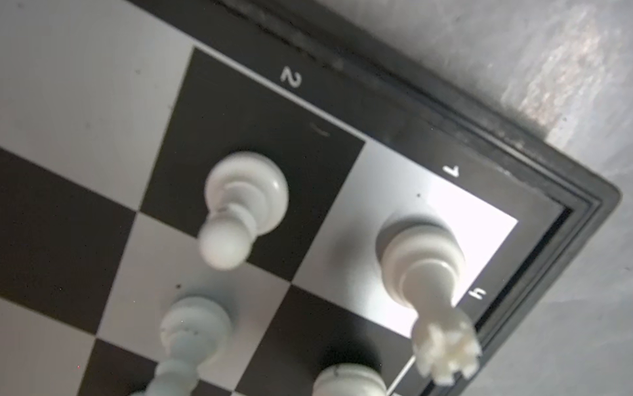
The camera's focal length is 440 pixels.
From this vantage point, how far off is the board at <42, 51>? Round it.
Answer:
Around 9 centimeters.
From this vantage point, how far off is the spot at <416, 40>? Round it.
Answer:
Around 10 centimeters.
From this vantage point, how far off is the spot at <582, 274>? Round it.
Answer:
Around 12 centimeters.
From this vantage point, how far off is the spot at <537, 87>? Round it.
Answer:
Around 10 centimeters.
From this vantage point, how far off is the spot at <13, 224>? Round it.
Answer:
Around 10 centimeters.
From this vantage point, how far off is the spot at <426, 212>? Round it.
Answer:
Around 9 centimeters.
